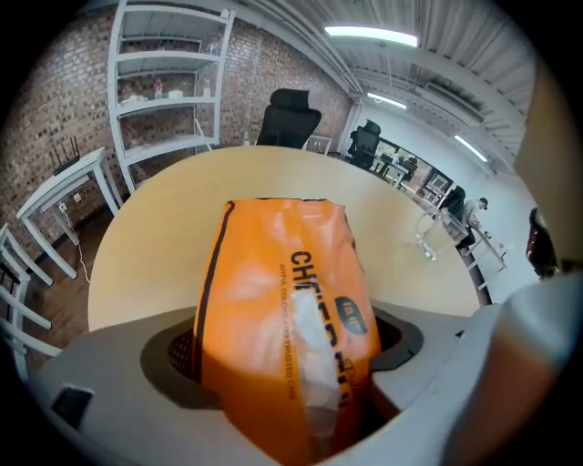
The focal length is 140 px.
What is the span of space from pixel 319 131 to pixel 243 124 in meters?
2.718

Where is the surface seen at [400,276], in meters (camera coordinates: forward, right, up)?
(0.203, 0.194, -0.080)

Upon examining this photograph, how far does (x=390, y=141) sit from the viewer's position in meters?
3.916

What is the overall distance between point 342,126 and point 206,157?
6.260m

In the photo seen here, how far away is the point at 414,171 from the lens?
3.796 meters

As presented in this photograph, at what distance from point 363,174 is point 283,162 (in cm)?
40.4

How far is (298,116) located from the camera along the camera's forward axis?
80.9 centimetres

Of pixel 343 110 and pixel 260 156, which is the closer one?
pixel 260 156

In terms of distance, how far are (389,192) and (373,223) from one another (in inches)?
13.90

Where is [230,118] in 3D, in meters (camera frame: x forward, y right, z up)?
(1.647, -0.936, 1.724)

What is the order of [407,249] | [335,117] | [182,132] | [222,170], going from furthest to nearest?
[335,117] > [182,132] > [222,170] > [407,249]

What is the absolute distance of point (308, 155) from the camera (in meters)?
0.626

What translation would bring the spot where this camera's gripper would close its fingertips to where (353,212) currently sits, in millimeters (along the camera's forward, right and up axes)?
(209, 144, 101)

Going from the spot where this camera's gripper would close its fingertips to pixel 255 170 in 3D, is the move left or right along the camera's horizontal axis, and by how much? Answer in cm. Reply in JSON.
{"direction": "left", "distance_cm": 11.4}

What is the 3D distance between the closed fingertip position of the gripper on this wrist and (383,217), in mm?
348

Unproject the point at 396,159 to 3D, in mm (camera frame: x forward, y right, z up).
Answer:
(1946, 1876, 1290)

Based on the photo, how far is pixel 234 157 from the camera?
1.387 ft

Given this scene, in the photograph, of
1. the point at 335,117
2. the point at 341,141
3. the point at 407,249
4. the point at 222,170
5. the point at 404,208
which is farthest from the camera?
the point at 341,141

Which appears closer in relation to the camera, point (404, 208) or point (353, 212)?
point (353, 212)

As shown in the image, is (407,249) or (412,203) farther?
(412,203)

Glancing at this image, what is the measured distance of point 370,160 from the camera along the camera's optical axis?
5.953 feet

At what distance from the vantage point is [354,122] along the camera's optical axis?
14.212 feet

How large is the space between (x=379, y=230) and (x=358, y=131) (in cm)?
192.0

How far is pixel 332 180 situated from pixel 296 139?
654 millimetres

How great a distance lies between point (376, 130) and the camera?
1515mm

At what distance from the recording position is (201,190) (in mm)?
264
